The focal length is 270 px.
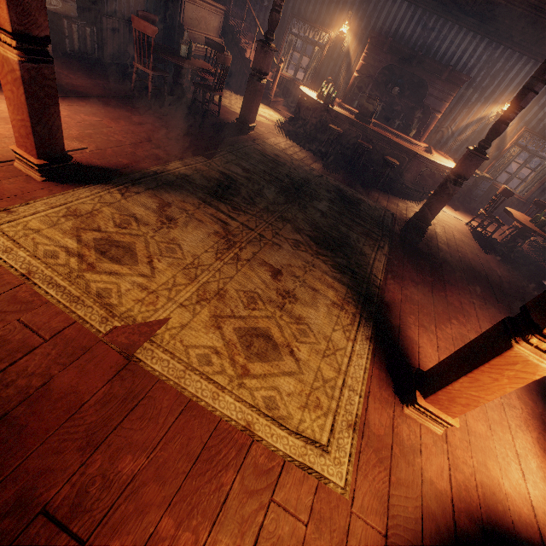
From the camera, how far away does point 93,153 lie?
352 cm

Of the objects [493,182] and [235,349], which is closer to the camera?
[235,349]

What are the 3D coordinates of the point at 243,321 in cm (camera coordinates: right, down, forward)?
(-26, 43, 243)

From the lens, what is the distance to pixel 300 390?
7.05 ft

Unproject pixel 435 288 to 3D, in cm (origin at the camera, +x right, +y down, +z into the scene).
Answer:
(250, 24, 420)

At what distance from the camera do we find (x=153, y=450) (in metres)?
1.57

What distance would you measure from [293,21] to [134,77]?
6.48m

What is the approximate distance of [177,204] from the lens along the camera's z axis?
10.8 ft

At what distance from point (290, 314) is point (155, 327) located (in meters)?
1.22

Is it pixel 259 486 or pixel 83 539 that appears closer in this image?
pixel 83 539

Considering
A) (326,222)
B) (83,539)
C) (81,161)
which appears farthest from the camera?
(326,222)

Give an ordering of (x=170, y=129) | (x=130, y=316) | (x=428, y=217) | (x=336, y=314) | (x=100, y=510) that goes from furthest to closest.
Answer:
(x=428, y=217) → (x=170, y=129) → (x=336, y=314) → (x=130, y=316) → (x=100, y=510)

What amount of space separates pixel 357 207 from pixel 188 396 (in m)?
4.64

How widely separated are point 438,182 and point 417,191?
758 mm

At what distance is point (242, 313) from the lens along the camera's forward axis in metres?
2.48

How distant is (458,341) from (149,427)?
11.6 ft

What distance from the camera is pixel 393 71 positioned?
28.0 ft

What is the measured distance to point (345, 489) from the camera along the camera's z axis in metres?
1.77

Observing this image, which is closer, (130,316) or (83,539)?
(83,539)

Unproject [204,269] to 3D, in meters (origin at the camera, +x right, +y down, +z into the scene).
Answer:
(-0.68, -0.04, 2.70)

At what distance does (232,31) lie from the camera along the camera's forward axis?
8625 mm

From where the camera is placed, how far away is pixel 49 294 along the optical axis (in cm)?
199

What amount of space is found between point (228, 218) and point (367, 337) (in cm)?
216
